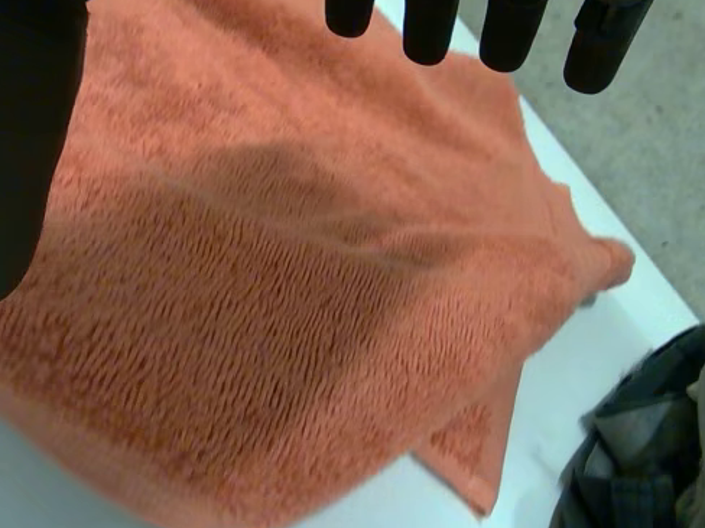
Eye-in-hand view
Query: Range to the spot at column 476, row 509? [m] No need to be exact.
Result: 0.20 m.
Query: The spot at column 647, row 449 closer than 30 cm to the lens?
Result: Yep.
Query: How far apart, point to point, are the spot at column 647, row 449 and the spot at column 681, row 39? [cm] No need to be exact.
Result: 41 cm.
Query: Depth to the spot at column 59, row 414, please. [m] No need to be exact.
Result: 0.13 m.
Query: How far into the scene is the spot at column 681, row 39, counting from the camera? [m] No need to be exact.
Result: 0.51 m.
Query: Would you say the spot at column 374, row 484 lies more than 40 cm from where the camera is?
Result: Nope.
